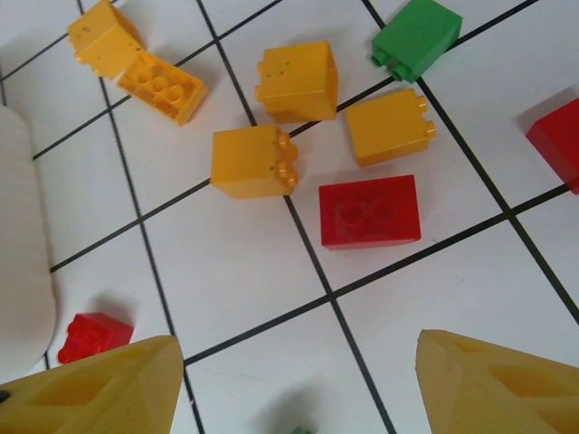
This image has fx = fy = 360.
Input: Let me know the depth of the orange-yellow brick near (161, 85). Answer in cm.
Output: 24.1
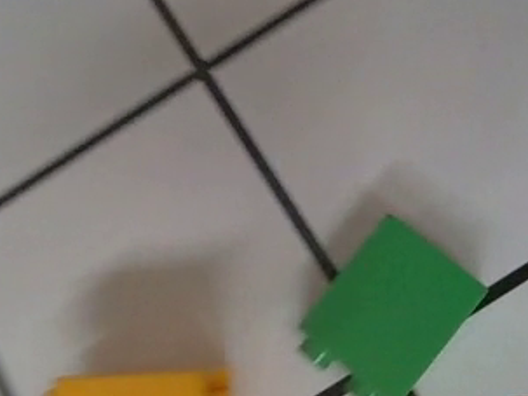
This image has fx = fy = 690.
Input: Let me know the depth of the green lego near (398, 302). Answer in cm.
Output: 17.4
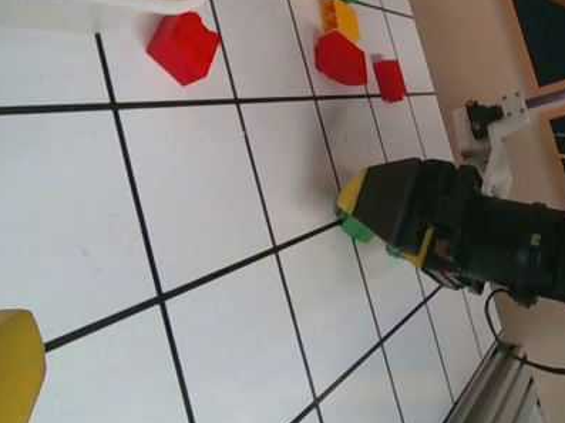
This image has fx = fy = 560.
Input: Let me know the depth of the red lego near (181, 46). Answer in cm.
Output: 31.4
